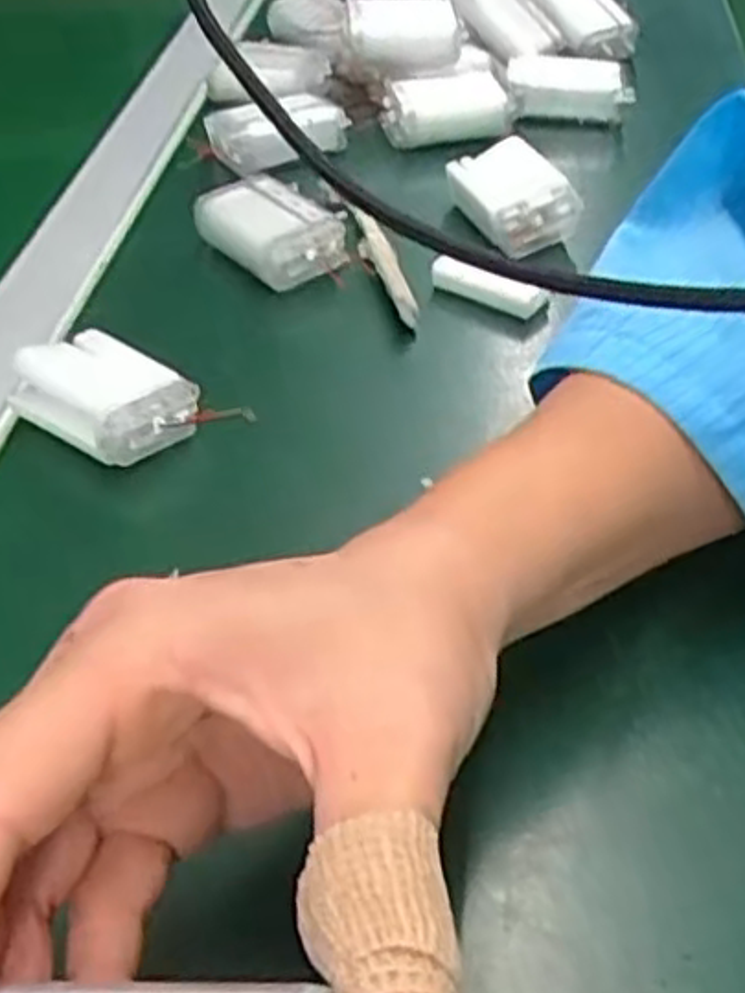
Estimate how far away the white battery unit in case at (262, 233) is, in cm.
45.4
